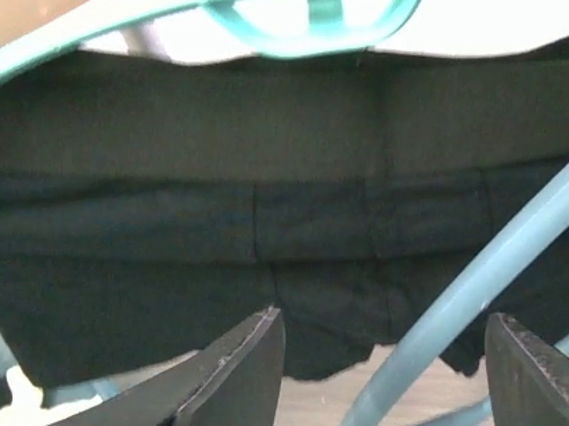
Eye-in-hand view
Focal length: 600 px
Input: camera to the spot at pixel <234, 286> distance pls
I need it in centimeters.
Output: Around 25.9 centimeters.
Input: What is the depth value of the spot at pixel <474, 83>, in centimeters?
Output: Around 18.0 centimeters.
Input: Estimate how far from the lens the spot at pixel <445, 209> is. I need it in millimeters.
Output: Around 205 millimeters.
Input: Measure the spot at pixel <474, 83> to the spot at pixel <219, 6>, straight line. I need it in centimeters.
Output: Around 7.7 centimeters.
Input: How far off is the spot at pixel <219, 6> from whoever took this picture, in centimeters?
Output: Around 17.2 centimeters.
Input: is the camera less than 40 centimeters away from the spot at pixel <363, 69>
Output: Yes.
